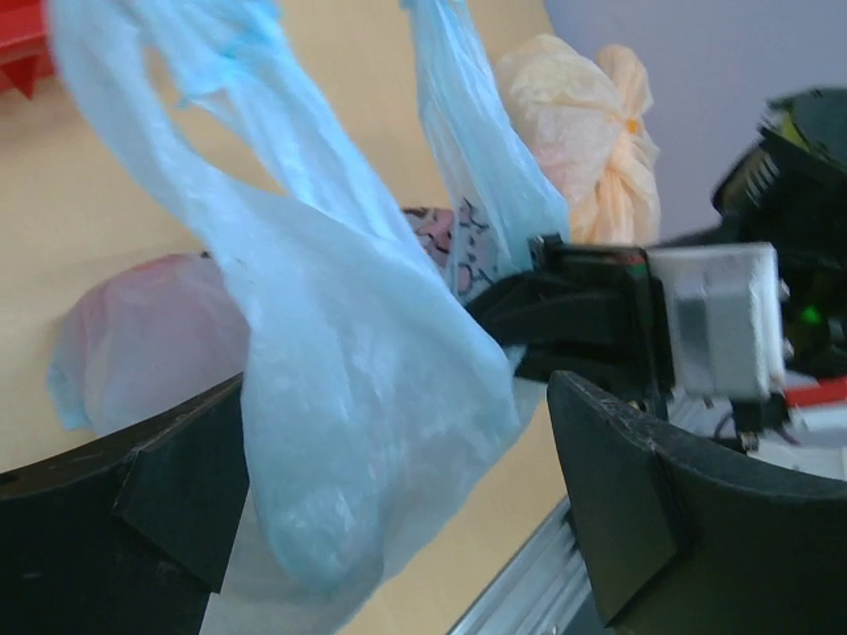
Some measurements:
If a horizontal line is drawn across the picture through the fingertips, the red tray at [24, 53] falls above it.
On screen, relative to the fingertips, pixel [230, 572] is lower.
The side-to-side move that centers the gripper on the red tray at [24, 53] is 17 cm to the left.
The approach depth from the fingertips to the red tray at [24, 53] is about 15 cm.
